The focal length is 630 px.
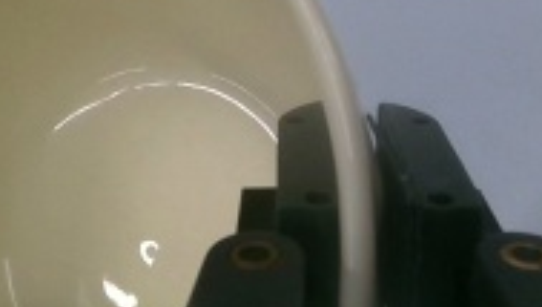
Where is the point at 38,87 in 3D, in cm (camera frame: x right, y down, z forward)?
(-6.5, -1.9, 17.7)

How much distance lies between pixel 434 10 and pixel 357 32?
0.092 ft

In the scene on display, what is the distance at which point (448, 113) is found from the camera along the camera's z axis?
0.20 metres

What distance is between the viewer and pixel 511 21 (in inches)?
7.89

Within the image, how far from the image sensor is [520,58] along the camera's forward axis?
0.20 m

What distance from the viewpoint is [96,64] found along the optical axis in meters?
0.17

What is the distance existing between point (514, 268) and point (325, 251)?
0.02 meters

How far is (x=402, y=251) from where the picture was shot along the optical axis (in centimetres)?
7.8

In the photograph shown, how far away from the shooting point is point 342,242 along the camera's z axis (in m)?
0.08

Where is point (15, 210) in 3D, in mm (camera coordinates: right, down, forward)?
(-73, 16, 184)

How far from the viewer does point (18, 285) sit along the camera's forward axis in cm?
18.3

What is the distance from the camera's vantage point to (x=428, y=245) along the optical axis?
2.93 inches

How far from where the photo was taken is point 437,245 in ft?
0.24

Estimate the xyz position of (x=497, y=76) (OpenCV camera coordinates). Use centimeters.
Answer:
(7.3, -2.5, 19.6)
